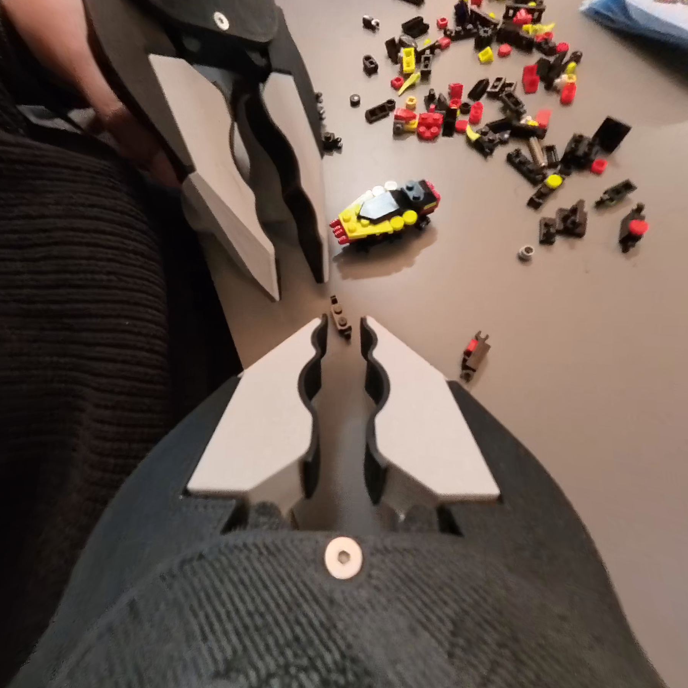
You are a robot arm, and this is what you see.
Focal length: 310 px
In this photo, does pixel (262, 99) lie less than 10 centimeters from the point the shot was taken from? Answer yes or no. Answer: no
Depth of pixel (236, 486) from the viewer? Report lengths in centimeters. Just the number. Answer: 6.4
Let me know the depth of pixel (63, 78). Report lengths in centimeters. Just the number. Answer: 15.6
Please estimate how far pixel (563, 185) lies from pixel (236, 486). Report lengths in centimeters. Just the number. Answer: 24.3
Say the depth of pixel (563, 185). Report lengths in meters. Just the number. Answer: 0.193
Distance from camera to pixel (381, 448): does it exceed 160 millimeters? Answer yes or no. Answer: no
